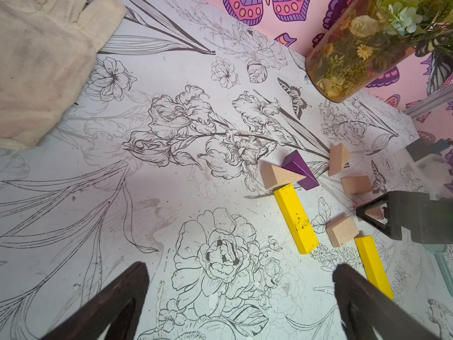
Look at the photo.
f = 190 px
[request] Would the gripper have to move left or right to meet the yellow bar located at column 290, row 204? Answer in a sentence.
[reply] To grasp the yellow bar located at column 290, row 204, the jaws have to slide right.
[request] Would the gripper have to move left or right to meet the cream glove located at column 40, row 40? Answer in a sentence.
[reply] To grasp the cream glove located at column 40, row 40, the jaws have to slide left.
[request] Is the yellow bar located at column 290, row 204 beyond where the jaws end up after a 24cm advance along their pointing direction? (Y/N)
[reply] N
